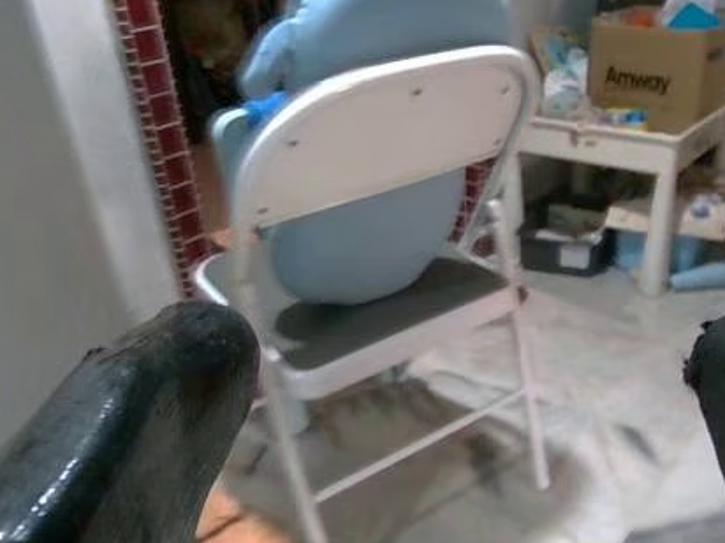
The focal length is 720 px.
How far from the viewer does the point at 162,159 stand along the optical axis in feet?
3.936

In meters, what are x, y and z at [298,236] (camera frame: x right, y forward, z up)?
(-0.078, 0.881, 0.042)

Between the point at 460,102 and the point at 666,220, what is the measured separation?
100.2 centimetres

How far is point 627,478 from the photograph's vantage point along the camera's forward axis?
1.186 meters

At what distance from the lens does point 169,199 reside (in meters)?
1.221

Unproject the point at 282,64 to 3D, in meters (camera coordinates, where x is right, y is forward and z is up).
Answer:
(-0.083, 0.764, 0.218)

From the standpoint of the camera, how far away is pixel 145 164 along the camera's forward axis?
1.204 meters

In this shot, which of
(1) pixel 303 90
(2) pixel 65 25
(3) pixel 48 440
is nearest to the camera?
(3) pixel 48 440

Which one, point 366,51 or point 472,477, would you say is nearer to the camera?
point 366,51

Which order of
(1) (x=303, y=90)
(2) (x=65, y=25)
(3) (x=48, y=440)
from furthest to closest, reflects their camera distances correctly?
(2) (x=65, y=25) → (1) (x=303, y=90) → (3) (x=48, y=440)

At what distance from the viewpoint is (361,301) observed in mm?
1001

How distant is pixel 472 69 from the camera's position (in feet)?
2.709

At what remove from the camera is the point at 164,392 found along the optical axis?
0.246 feet

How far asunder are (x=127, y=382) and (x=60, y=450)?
0.010 metres

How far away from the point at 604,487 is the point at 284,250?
2.311ft

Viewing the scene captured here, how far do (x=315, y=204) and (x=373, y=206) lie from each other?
0.092m

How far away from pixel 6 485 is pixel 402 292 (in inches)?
38.27

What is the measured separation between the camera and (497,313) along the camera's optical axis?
41.00 inches

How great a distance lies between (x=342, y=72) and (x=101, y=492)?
0.756 m

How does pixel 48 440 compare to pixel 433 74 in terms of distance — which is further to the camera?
pixel 433 74

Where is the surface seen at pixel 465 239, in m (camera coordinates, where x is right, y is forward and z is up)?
(0.163, 1.119, 0.049)

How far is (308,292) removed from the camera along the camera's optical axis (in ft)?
3.148

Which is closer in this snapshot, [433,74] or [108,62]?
[433,74]
